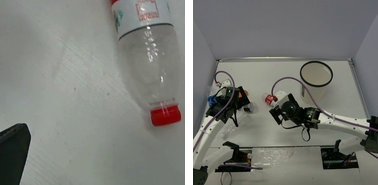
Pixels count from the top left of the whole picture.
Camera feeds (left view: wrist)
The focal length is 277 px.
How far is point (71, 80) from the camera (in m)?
0.32
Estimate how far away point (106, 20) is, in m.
0.34
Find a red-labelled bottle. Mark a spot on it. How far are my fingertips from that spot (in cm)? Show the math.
Where the fingertips would meet: pixel (109, 130), depth ≈ 14.9 cm
Red-labelled bottle: pixel (141, 29), depth ≈ 27.7 cm
Forward = object depth − fingertip depth = 27.7 − 14.9 = 12.8 cm
Right of the fingertips ≈ 3.2 cm
Down from the fingertips ≈ -8.3 cm
Straight-line distance = √(forward² + right² + down²) = √(12.8² + 3.2² + (-8.3)²) = 15.6 cm
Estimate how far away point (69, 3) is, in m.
0.34
